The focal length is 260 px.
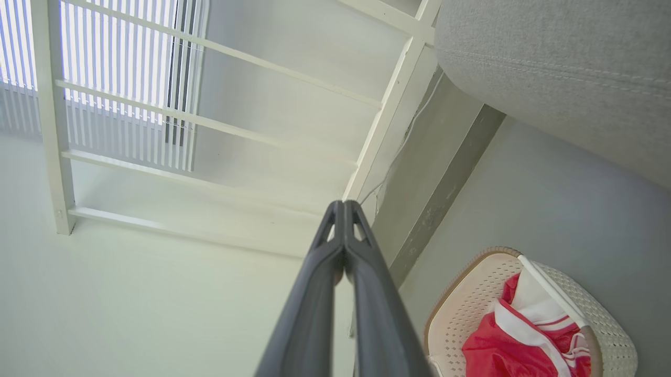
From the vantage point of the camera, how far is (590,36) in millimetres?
158

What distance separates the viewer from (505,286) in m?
0.430

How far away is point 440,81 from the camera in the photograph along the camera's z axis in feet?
2.441

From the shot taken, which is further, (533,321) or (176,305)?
(176,305)

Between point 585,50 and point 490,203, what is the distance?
0.462 meters

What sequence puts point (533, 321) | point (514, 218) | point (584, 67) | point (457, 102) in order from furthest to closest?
point (457, 102), point (514, 218), point (533, 321), point (584, 67)

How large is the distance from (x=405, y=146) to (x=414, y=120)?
0.293 ft

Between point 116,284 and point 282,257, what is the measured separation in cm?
53.0

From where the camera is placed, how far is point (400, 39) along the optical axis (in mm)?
699

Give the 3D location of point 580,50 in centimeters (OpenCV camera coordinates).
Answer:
(17.0, -9.6, 16.9)

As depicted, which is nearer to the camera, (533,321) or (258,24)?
(533,321)

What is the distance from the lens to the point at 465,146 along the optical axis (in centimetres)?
68.5

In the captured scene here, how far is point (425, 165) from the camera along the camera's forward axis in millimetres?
721

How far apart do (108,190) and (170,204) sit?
0.648ft

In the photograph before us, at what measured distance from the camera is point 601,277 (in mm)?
353

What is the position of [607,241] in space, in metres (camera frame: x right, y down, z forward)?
(0.396, 0.078, 0.357)

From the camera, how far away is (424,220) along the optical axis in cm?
78.9

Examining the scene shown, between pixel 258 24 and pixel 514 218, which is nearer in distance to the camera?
pixel 514 218

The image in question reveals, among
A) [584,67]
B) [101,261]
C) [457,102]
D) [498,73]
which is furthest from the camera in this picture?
[101,261]

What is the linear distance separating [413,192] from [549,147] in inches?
13.34

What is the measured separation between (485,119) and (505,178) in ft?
0.597

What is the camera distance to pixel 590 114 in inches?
7.88

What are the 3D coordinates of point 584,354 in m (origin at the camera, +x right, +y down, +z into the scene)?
(0.333, 0.223, 0.323)
